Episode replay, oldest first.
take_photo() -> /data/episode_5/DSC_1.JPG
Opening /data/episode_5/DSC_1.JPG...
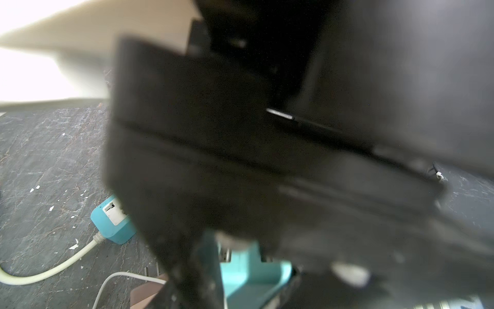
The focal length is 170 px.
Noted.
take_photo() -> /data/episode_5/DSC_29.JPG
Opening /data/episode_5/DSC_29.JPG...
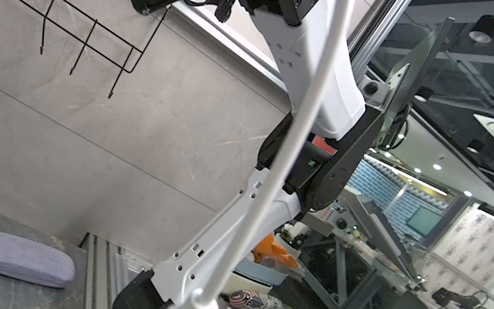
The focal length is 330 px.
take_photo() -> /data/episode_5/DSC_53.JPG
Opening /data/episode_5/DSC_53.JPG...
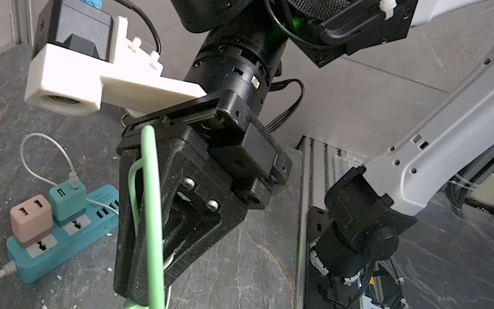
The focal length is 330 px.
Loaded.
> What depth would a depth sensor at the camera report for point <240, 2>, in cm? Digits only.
20.1
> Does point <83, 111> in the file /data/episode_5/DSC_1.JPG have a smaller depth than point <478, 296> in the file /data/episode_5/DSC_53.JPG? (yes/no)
Yes.
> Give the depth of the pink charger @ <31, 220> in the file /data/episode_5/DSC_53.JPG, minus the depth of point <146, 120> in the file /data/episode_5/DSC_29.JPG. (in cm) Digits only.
-32.4
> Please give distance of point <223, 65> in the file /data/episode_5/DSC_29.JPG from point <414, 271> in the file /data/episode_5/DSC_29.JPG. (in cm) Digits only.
50.1
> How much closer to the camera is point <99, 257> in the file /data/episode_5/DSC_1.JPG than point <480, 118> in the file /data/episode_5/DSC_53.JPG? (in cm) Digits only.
15.6
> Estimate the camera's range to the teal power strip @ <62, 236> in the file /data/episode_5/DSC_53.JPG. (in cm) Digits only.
35.8
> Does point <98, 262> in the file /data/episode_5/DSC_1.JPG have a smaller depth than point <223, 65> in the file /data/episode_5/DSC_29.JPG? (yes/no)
Yes.
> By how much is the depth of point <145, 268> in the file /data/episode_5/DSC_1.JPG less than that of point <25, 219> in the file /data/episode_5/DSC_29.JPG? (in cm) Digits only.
37.5
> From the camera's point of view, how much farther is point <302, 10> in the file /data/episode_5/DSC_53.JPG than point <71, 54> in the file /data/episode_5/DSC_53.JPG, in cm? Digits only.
7.1
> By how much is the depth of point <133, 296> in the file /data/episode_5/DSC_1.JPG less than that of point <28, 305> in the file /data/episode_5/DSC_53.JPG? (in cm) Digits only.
13.6
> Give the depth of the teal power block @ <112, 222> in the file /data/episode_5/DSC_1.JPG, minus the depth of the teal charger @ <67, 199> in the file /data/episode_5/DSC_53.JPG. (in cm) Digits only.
-13.2
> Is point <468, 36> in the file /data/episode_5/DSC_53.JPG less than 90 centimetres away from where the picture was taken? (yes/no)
Yes.
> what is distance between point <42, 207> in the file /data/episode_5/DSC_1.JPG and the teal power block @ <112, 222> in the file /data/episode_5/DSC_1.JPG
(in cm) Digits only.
13.7
